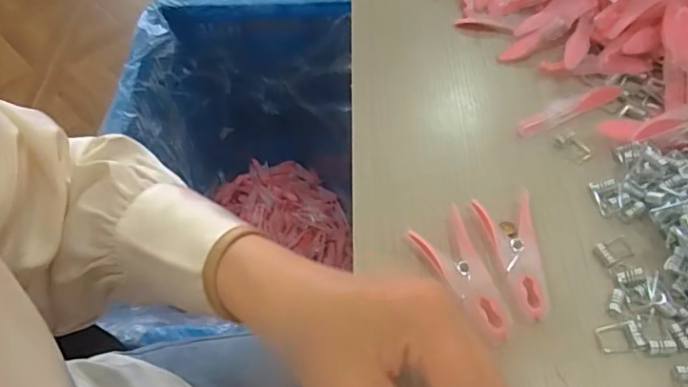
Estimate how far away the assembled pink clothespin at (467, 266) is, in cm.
31.4
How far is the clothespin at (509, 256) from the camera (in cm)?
31.8
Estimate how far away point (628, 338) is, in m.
0.290
